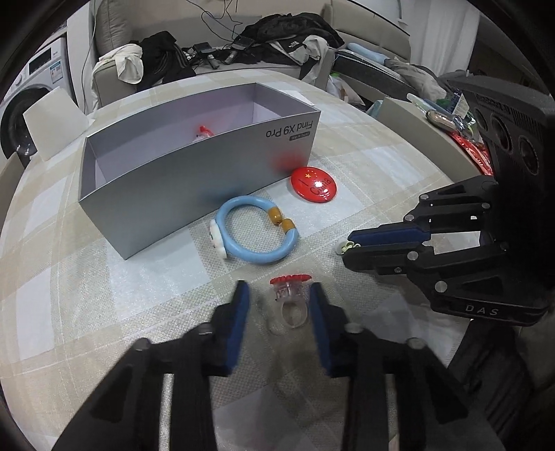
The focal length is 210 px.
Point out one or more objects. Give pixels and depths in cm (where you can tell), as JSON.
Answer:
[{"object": "grey box", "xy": [194, 177], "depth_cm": 12.4}, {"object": "desk", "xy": [104, 295], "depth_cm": 10.8}, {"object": "red badge", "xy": [314, 184], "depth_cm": 18.2}, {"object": "blue bracelet", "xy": [255, 231]}, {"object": "clear ring", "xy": [290, 298]}]

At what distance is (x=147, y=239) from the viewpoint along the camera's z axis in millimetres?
131

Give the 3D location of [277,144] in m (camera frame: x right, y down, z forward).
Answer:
(0.000, -0.068, 0.148)

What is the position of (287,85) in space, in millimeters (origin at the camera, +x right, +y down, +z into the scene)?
(23, -331, 381)

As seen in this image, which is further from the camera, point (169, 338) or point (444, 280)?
point (169, 338)

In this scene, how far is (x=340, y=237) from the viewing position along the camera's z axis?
0.160 metres

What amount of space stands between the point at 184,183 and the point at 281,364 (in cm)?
12.2

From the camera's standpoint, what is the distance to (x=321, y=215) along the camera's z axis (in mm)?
170

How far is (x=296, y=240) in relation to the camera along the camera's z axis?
0.478 ft

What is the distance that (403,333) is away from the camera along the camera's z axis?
0.118 metres

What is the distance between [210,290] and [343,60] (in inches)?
85.43

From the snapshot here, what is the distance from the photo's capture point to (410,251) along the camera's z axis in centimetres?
10.7

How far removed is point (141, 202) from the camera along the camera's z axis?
108 mm

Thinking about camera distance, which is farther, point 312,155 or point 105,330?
point 312,155

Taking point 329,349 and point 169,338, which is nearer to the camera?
point 329,349

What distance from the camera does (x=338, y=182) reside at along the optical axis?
0.198 metres

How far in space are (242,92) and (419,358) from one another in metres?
0.251

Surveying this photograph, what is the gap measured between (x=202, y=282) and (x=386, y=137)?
1.107 ft
